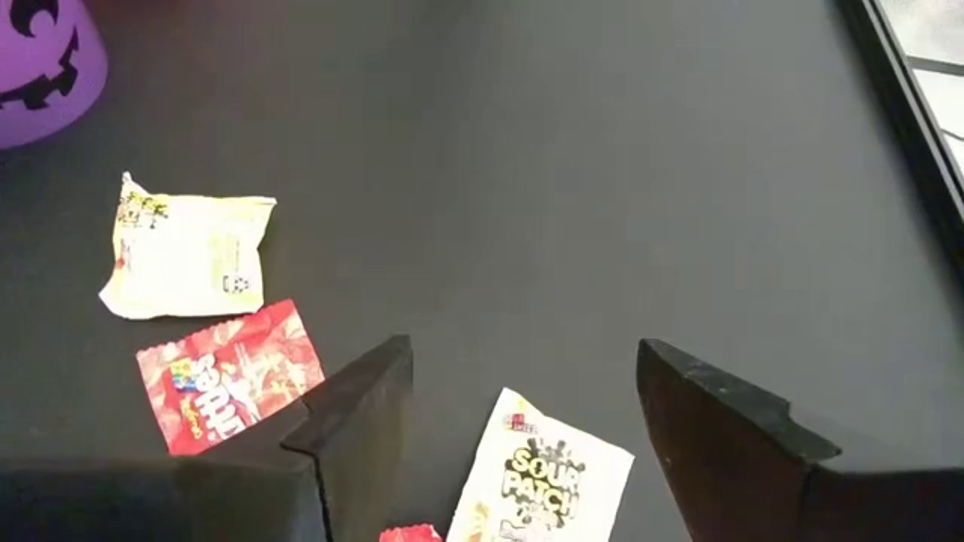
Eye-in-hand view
Would you agree or disagree with calling it a mistake to say the pale packet near <186, 235> is right of the gripper from the camera's view?
A. agree
B. disagree
-> A
Which way would a fan aimed from the pale packet near <186, 235> at the Sour Patch packet near <547, 479> push the air, left or right as seen by the camera?
A. left
B. right
-> B
